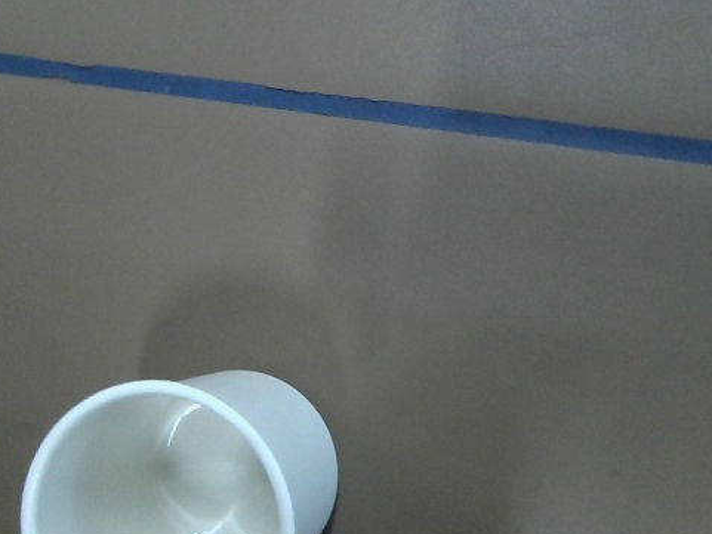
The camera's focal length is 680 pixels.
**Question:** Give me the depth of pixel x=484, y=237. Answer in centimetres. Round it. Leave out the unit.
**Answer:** 29

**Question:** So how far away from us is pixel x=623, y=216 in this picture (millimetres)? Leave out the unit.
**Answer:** 283

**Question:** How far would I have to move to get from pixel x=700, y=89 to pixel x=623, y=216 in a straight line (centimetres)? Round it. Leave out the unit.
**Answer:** 6

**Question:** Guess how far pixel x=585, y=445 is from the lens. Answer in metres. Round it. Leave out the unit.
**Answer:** 0.28

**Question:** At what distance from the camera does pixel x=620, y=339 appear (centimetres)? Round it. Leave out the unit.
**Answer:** 28

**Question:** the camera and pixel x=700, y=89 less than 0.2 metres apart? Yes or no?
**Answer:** no

